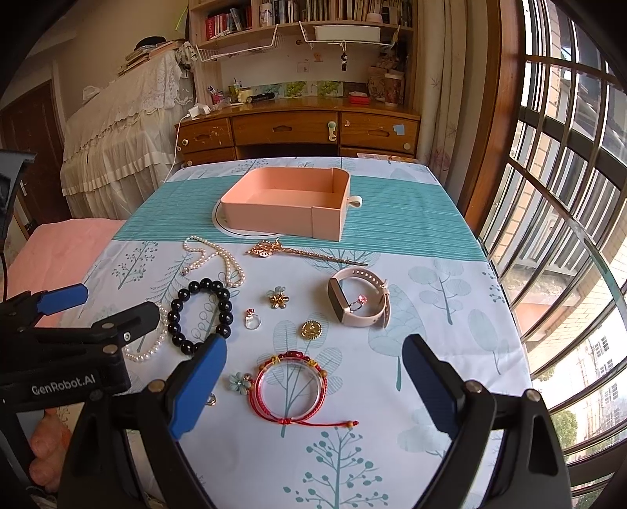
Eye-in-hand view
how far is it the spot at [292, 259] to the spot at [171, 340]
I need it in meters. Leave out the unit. 0.17
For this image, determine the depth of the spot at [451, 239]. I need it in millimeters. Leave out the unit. 315
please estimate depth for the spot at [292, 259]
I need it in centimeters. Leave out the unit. 29
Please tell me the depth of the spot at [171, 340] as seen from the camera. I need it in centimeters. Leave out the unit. 22
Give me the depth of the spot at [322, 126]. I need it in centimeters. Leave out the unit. 89
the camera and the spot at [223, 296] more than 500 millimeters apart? No.
